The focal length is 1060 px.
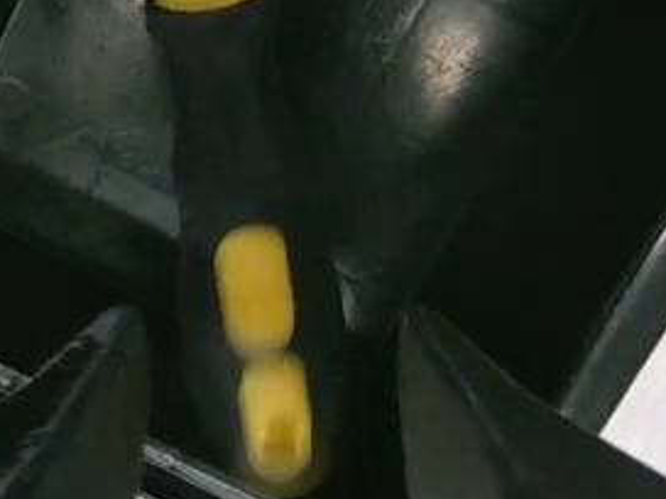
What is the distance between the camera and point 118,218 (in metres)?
0.214

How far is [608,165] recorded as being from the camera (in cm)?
16.1

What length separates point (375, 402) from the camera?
21.1 cm

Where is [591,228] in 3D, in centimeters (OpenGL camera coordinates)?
(3.8, 0.3, -15.7)

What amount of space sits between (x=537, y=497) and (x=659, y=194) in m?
0.070

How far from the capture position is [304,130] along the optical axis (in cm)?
20.7

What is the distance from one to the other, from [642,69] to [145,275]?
0.350 feet

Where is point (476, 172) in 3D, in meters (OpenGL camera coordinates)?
(0.028, 0.016, -0.211)

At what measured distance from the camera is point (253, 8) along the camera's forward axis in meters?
0.169

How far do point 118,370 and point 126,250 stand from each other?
0.337 ft

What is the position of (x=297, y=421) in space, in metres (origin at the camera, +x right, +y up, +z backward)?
(-0.006, -0.028, -0.174)

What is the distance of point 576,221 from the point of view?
163 millimetres

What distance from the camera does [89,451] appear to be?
0.315 feet

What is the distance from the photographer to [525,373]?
156mm

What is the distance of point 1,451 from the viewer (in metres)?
0.091
